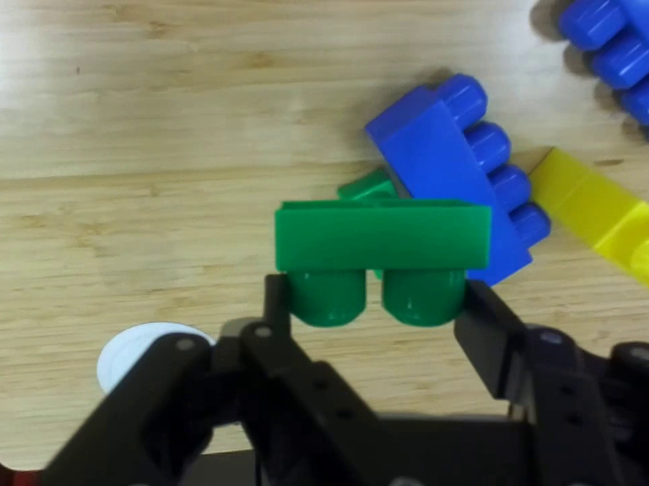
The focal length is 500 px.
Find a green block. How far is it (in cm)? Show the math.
Position in the image: (370, 233)
Edge pixels: (275, 236), (489, 232)
Size in pixels = √((489 - 275)² + (236 - 232)²) = 214 px
True size ≈ 5.8 cm
Depth = focal length × true size / size in pixels = 500 × 5.8 / 214 = 13.6 cm
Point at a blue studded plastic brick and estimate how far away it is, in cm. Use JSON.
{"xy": [445, 149], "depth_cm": 25.6}
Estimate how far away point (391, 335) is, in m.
0.37
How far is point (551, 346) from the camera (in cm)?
12.0
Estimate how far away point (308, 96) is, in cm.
26.5
